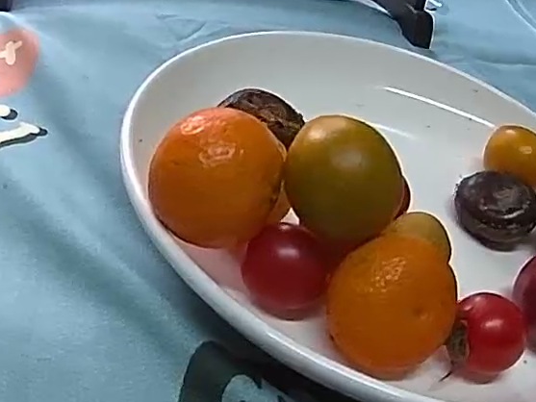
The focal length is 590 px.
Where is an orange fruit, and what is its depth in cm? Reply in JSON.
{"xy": [392, 303], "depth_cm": 17.4}
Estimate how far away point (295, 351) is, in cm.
16.2
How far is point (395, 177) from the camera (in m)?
0.183
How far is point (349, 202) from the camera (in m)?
0.178
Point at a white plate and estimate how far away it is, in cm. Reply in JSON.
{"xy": [434, 113], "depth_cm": 33.3}
